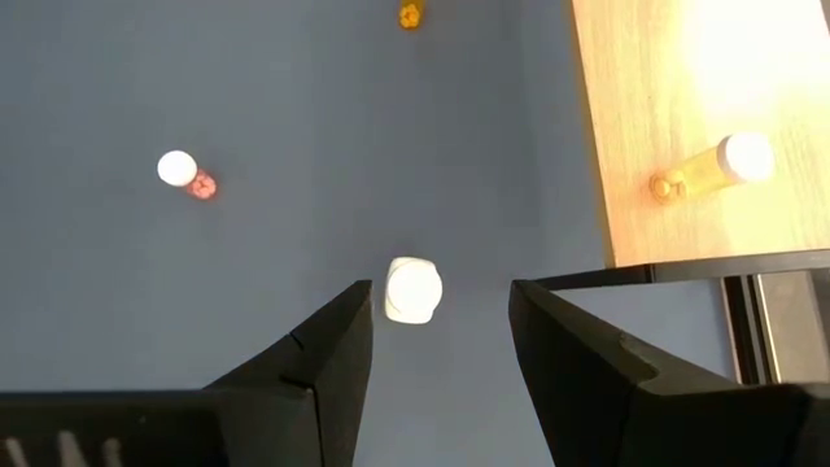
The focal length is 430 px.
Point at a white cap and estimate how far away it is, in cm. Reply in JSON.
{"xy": [177, 167], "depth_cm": 31.9}
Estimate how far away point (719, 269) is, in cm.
22.5
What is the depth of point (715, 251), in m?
0.26
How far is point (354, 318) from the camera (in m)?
0.08
